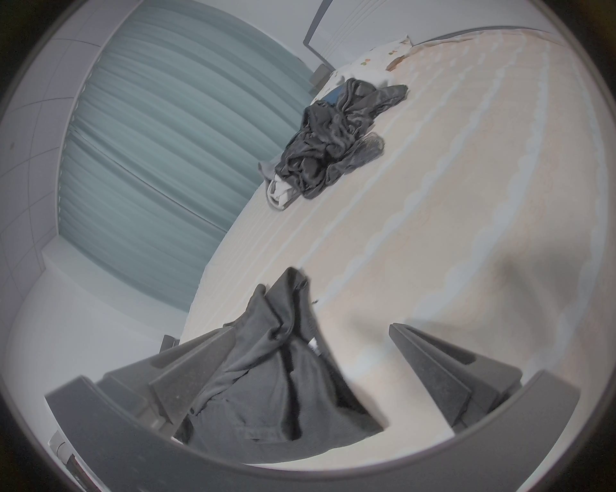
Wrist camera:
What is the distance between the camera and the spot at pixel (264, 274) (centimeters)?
Estimated at 30.3 cm.

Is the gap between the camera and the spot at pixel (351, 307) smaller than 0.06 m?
nope

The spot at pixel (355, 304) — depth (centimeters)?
Close to 13.3 cm.

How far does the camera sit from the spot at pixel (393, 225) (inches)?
Estimated at 5.6 in.

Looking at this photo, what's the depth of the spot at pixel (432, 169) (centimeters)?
Estimated at 13.0 cm.

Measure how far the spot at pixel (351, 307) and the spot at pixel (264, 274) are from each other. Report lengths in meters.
Looks like 0.205 m.

